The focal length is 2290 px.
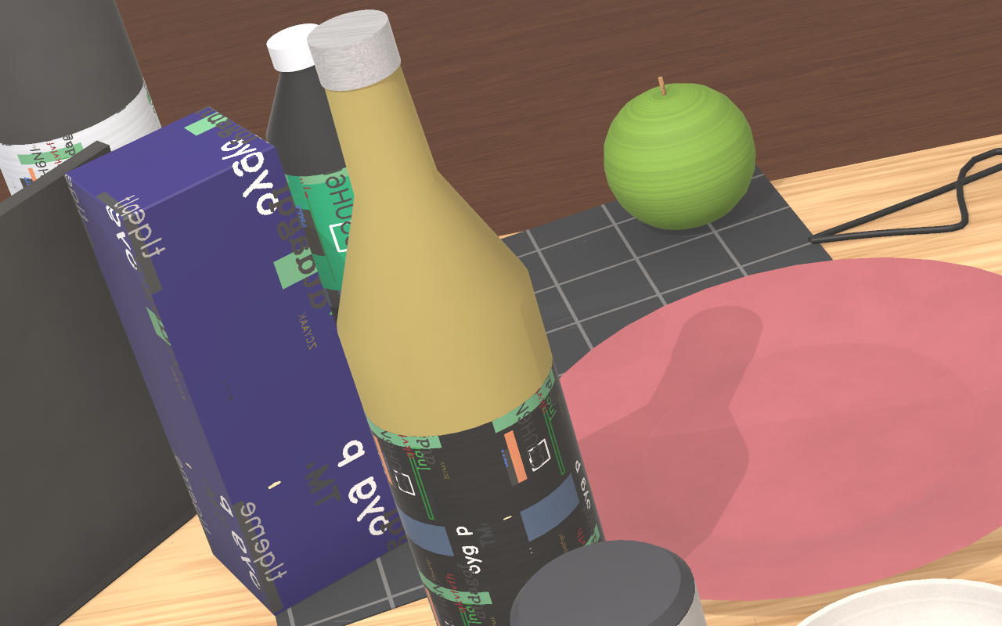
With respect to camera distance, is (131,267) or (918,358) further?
(918,358)

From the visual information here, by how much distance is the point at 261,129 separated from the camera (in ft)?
11.82

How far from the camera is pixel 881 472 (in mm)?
1015

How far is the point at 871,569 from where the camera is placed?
939 millimetres

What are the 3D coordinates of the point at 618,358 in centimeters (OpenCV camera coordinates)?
(5.8, 2.3, 113.3)

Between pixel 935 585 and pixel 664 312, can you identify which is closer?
pixel 935 585

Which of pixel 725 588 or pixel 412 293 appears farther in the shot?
pixel 725 588

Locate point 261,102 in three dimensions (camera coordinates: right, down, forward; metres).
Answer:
(-0.385, -0.338, 3.695)

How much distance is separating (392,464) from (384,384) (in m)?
0.04

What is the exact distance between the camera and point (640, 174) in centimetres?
122.0

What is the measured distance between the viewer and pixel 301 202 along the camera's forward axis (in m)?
1.22

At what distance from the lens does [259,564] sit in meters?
1.03

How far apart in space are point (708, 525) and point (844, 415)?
0.09 metres

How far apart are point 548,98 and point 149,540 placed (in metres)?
2.36

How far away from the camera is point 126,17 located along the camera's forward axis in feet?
13.79

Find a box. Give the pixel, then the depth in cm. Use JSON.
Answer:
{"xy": [239, 354], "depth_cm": 99.2}

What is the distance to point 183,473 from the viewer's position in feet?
3.52

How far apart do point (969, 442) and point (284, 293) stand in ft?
1.01
